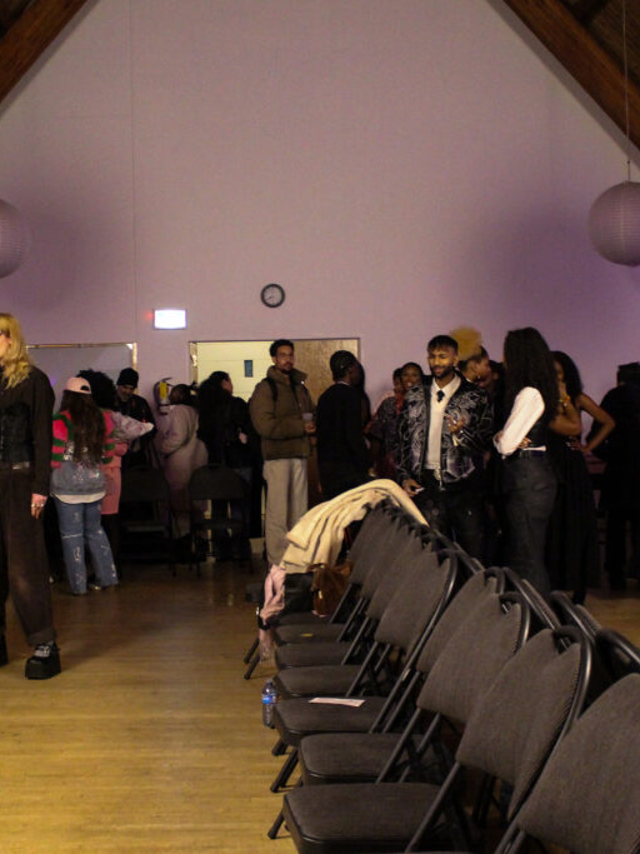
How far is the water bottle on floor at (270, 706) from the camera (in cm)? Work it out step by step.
Opposite edges: (269, 680), (269, 728)
Physical size ~ 17.7 cm
Apparent size = 728 - 680 = 48 px
Focal length ~ 1170 px
Depth = focal length * physical size / apparent size = 1170 * 17.7 / 48 = 431.4 cm
